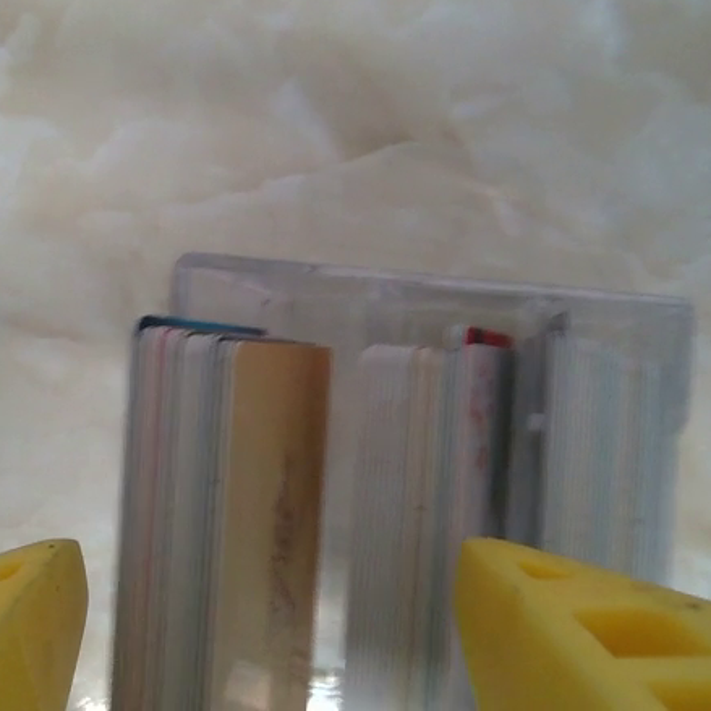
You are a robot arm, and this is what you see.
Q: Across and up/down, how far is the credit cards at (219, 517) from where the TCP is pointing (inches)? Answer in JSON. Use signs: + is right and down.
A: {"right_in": -0.3, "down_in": -0.2}
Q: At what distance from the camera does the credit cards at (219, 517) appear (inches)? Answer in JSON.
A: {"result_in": 3.8}
